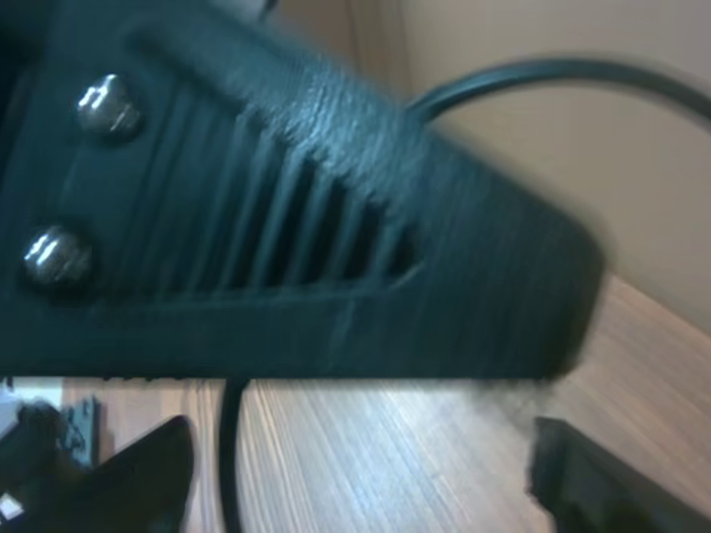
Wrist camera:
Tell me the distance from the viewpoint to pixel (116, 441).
Roughly 24.8in
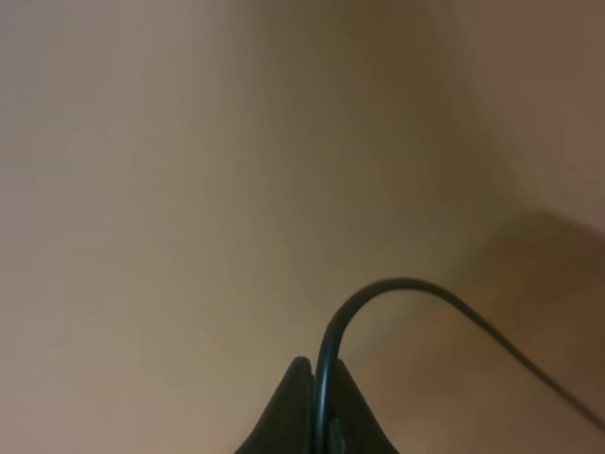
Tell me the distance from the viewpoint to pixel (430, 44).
Roughly 19.2in
